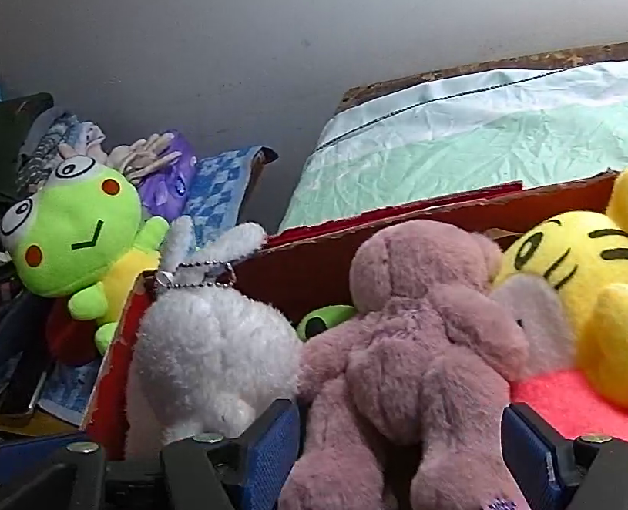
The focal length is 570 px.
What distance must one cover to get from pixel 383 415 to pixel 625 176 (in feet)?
0.47

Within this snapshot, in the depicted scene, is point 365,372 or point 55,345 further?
point 55,345

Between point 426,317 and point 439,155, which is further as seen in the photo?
point 439,155

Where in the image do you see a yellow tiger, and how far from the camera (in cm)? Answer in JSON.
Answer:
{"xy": [606, 294], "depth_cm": 19.0}

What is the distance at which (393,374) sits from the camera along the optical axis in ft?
0.70

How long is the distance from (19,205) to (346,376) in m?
0.41

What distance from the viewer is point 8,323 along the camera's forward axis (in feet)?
2.10

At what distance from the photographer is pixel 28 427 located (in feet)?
1.84

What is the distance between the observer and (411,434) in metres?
0.21

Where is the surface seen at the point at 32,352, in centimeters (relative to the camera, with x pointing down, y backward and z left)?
(11.1, -62.3, 34.0)

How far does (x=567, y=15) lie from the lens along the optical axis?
0.58 m

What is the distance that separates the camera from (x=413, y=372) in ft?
0.70

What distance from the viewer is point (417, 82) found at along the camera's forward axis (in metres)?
0.67

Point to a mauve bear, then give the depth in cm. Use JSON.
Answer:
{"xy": [405, 357], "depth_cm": 21.6}

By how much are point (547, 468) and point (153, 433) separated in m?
0.22

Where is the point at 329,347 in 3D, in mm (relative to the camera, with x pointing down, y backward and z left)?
(39, -246, -6)

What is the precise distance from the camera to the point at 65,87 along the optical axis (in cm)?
85.3

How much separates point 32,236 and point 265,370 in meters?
0.35
